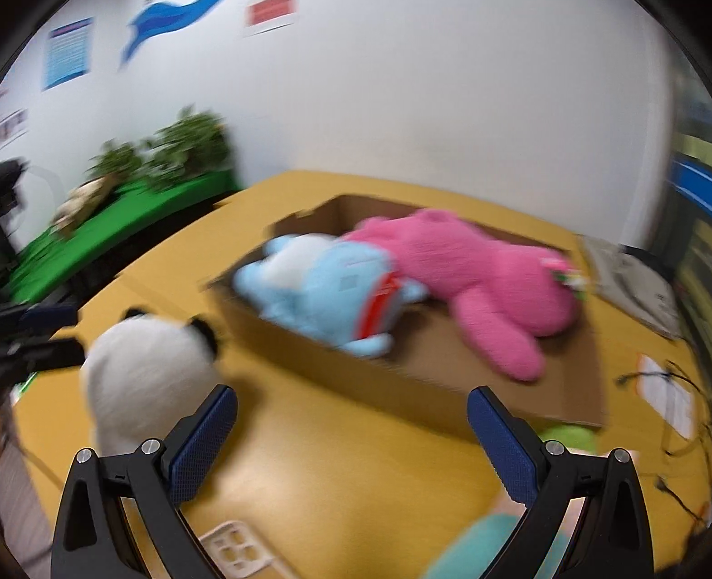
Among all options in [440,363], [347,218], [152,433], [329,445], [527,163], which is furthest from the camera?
[527,163]

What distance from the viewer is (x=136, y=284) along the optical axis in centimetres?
44.0

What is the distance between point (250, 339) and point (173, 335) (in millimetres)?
96

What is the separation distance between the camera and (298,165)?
1032mm

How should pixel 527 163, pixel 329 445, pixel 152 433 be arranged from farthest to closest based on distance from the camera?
1. pixel 527 163
2. pixel 329 445
3. pixel 152 433

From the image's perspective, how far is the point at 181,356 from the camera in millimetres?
198

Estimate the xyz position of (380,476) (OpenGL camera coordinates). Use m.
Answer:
(0.023, -0.170, -0.213)

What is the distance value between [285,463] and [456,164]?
895 mm

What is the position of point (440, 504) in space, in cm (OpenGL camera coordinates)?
(7.7, -19.2, -18.7)

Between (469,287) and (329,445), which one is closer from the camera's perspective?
(329,445)

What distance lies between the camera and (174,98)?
40.25 inches

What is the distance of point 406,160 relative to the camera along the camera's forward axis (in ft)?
2.804

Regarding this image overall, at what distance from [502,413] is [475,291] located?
0.258 meters

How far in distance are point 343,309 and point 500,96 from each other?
0.814 m

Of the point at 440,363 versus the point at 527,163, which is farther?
the point at 527,163

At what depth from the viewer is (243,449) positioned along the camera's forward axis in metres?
0.227

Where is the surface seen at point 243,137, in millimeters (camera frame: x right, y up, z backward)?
(-499, 690, -1047)

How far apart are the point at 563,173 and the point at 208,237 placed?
1.018 metres

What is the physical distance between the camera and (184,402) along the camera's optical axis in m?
0.185

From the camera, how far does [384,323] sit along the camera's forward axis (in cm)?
29.0

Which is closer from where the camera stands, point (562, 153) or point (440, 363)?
point (440, 363)

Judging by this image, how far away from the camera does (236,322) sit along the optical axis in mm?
284

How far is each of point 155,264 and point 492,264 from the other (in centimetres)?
63.3
